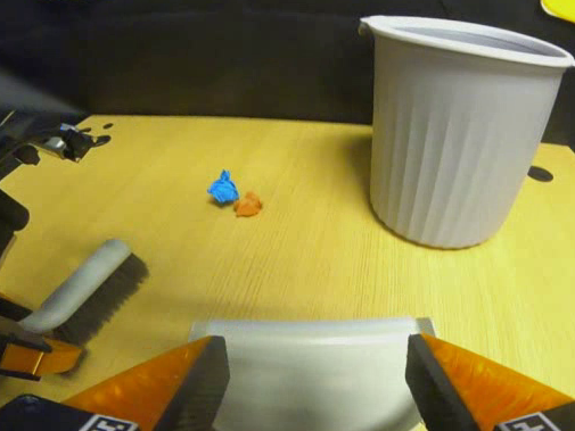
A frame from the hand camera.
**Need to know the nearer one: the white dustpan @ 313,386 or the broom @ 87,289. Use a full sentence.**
Checking the white dustpan @ 313,386 against the broom @ 87,289, the one with less depth is the white dustpan.

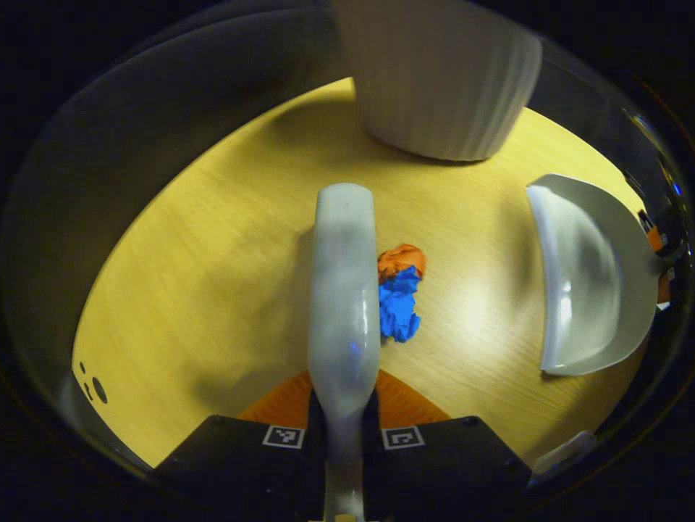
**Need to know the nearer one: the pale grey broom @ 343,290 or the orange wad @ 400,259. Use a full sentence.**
Checking the pale grey broom @ 343,290 against the orange wad @ 400,259, the one with less depth is the pale grey broom.

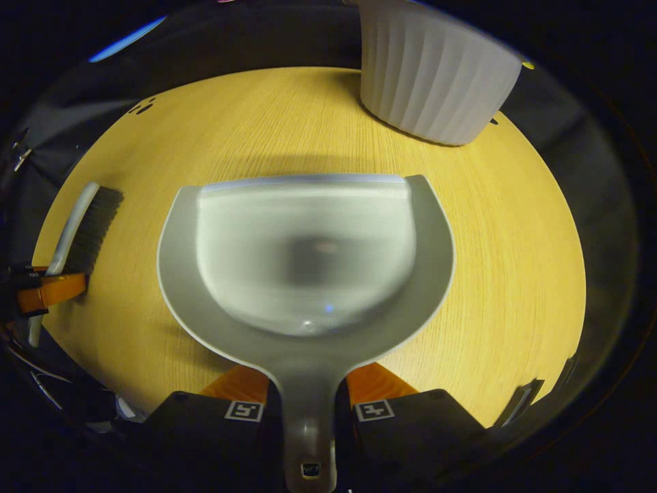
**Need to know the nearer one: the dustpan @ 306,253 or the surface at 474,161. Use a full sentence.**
Checking the dustpan @ 306,253 against the surface at 474,161, the one with less depth is the dustpan @ 306,253.

